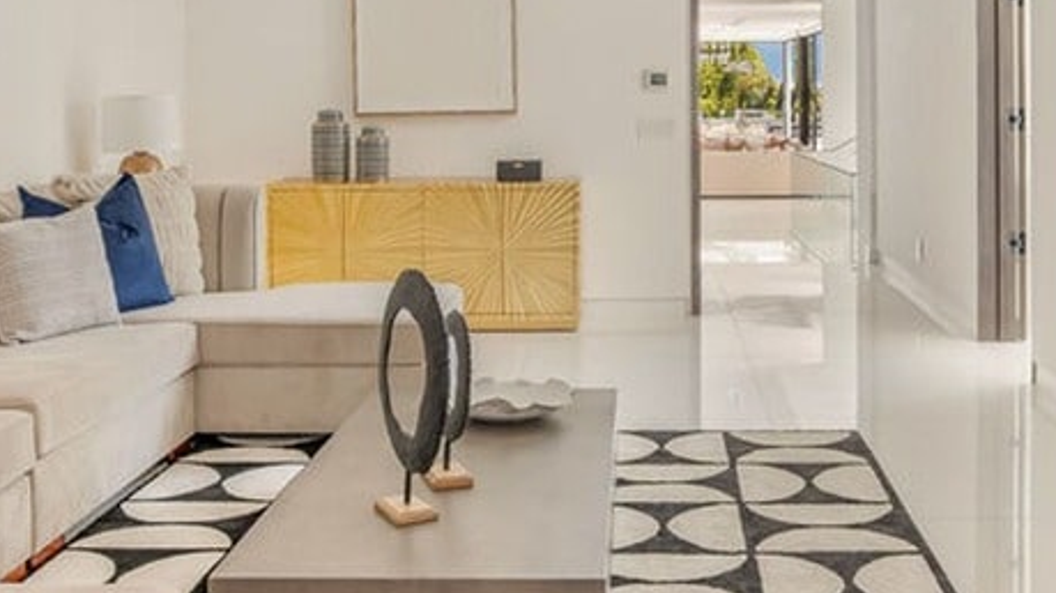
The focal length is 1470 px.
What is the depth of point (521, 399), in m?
3.844
